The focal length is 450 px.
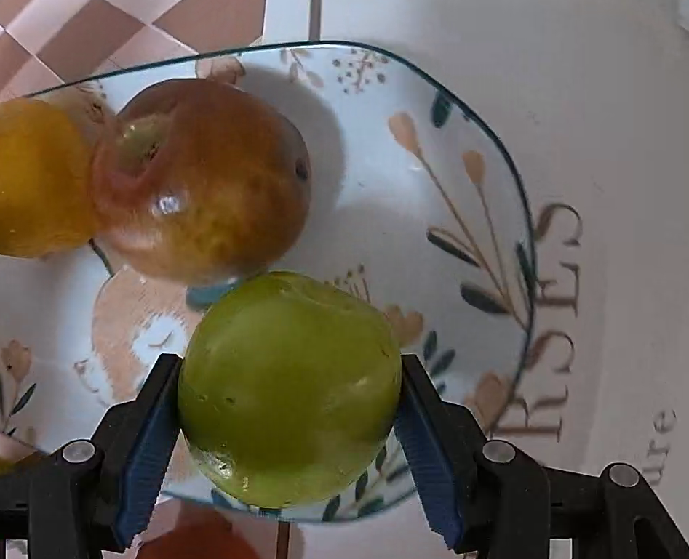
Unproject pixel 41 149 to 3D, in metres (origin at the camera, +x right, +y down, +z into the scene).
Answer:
(-0.099, -0.042, 0.120)

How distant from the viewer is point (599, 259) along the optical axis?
144 millimetres

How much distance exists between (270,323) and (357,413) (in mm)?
27

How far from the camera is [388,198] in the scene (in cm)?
14.6

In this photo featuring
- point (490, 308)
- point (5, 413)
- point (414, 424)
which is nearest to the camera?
point (414, 424)

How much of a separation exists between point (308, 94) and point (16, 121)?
10.2 centimetres

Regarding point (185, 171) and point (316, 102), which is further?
point (316, 102)

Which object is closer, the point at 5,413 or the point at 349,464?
the point at 349,464

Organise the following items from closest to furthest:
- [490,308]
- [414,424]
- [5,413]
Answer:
[414,424]
[490,308]
[5,413]

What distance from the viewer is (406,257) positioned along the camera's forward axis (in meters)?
0.14

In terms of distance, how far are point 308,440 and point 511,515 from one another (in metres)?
0.04

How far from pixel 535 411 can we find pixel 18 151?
7.80 inches

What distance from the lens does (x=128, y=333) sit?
0.532 feet

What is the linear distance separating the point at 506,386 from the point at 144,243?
107 mm

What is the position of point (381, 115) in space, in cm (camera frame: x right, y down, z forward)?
(1.3, -5.3, 13.8)

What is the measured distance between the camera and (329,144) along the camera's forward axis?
147 mm

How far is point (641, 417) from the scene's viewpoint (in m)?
0.14

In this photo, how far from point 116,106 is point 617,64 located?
201mm

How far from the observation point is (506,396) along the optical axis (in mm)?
121

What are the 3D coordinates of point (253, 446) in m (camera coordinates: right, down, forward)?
(-0.018, 0.036, 0.089)

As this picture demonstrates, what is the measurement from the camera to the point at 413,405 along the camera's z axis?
3.79 inches

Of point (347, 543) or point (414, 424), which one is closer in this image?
point (414, 424)

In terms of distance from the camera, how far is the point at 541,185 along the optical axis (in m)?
0.15
